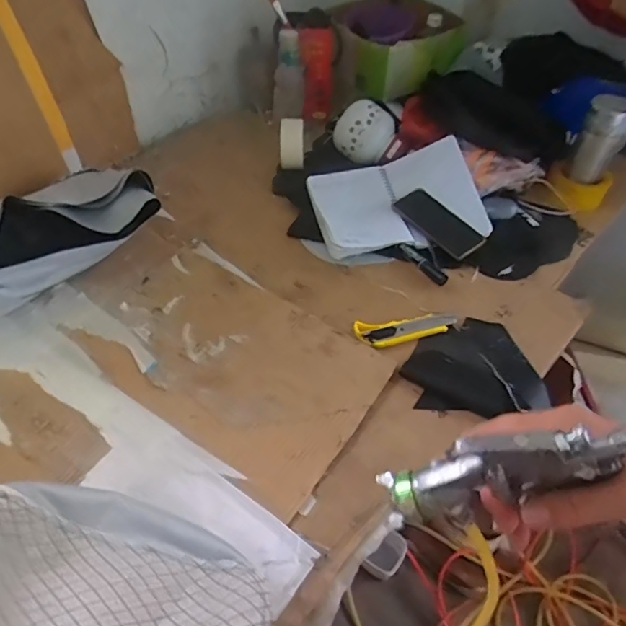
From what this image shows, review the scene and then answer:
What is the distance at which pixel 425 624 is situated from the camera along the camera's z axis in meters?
1.165

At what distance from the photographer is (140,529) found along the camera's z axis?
0.537 m

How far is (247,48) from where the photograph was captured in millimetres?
1084

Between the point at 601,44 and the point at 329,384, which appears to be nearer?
the point at 329,384

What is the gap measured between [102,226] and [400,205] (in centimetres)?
50.3

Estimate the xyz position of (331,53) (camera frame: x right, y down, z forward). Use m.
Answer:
(0.037, -0.520, 1.047)

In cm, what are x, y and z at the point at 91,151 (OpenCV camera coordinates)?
(-41.2, -29.9, 96.9)

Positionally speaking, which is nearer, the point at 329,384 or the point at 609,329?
the point at 329,384

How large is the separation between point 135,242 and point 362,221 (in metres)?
0.385

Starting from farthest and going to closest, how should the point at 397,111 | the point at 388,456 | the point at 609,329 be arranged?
1. the point at 609,329
2. the point at 397,111
3. the point at 388,456

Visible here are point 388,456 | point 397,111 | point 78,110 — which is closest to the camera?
point 388,456

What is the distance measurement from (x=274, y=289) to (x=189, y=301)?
0.134 metres

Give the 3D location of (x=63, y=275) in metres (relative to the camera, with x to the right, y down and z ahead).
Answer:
(-0.370, -0.056, 0.776)

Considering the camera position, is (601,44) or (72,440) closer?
(72,440)

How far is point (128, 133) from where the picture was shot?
3.311 feet

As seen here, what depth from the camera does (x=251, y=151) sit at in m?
1.034

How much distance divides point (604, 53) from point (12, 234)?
115.2cm

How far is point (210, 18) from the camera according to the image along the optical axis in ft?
3.399

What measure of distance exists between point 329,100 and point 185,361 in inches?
28.27

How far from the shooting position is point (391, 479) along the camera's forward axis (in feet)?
1.090

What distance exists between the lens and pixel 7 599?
1.534 feet

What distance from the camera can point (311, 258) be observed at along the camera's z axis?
862mm

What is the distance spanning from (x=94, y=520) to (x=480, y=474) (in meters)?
0.410
